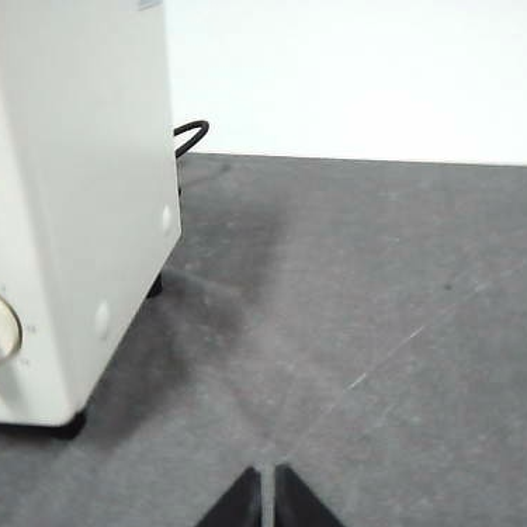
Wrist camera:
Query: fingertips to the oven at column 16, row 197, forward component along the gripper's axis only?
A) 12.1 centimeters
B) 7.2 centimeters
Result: A
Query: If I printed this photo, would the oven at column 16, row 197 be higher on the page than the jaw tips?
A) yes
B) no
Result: A
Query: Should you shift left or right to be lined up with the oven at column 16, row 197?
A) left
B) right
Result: A
